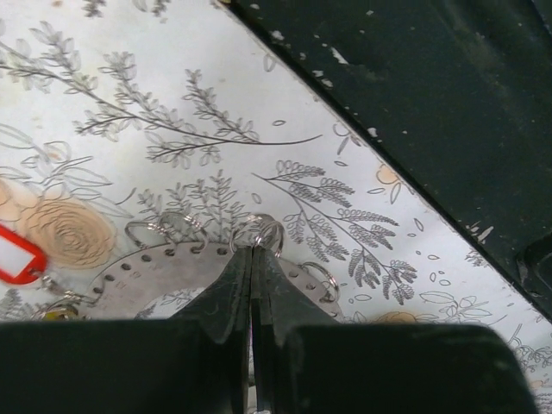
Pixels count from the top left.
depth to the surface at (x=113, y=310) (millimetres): 181
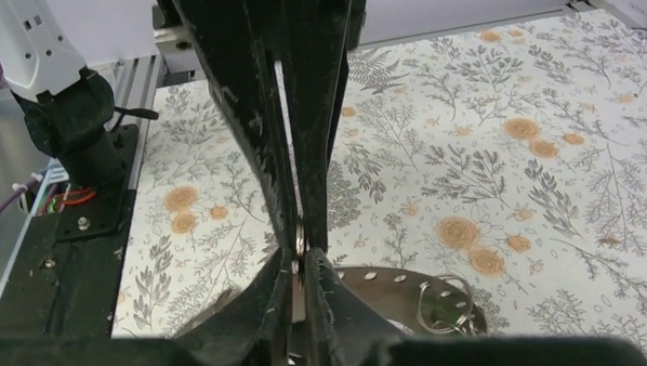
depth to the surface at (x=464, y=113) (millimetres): 594
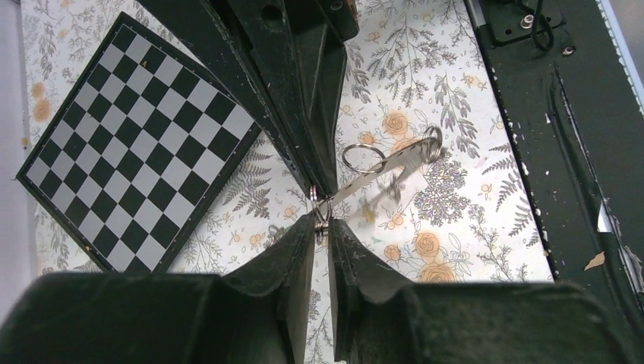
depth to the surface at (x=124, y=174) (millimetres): 464
